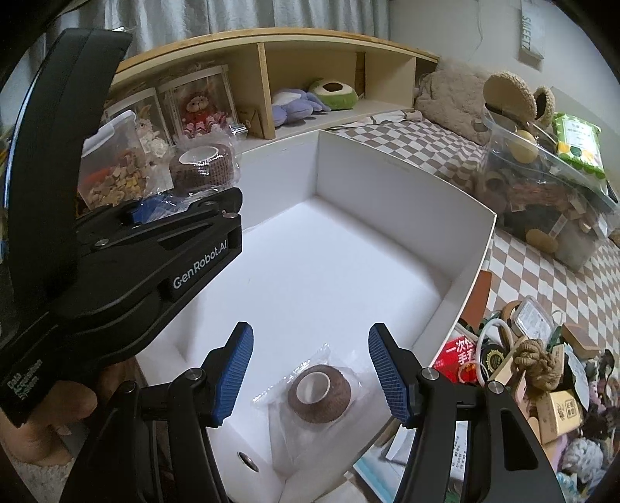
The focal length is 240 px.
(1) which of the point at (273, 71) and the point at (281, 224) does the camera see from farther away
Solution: the point at (273, 71)
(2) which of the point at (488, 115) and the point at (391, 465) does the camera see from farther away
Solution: the point at (488, 115)
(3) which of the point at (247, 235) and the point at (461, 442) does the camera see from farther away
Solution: the point at (247, 235)
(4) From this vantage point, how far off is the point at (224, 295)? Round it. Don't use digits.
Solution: twenty-six centimetres
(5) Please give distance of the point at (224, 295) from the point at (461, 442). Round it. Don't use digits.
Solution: twenty-nine centimetres
